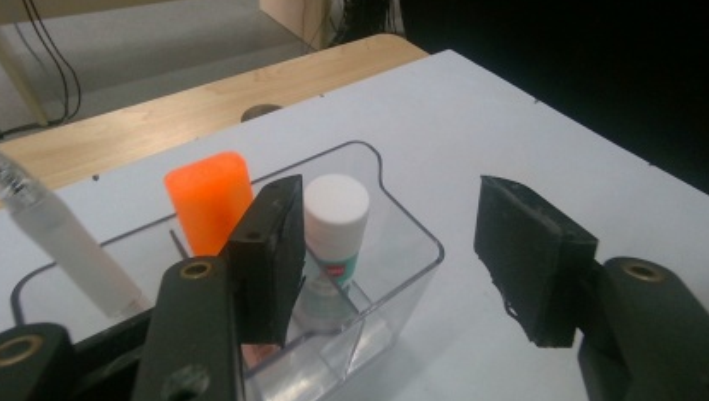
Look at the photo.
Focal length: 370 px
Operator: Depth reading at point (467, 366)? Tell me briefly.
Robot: About 8.0 inches from the camera.
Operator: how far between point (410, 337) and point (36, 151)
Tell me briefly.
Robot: It's about 12.9 inches.
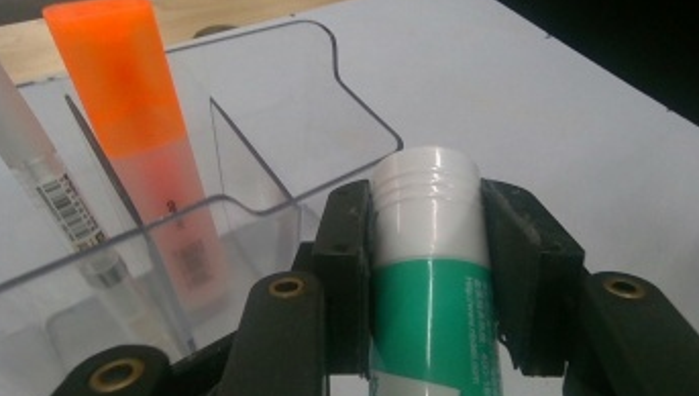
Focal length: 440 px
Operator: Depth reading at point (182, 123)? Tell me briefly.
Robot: About 5.6 inches from the camera.
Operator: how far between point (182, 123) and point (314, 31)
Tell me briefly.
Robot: It's about 2.3 inches.
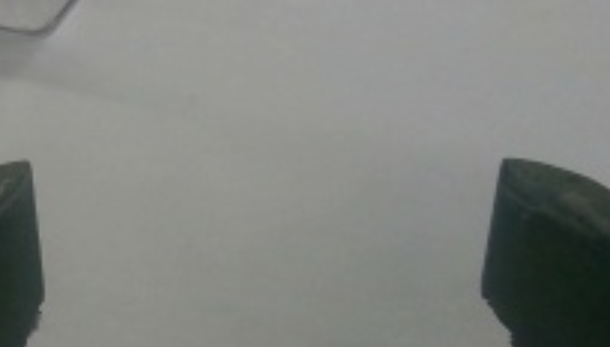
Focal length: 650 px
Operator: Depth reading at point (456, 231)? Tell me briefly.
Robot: About 7.2 inches from the camera.
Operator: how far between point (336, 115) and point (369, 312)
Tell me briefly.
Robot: It's about 2.6 inches.
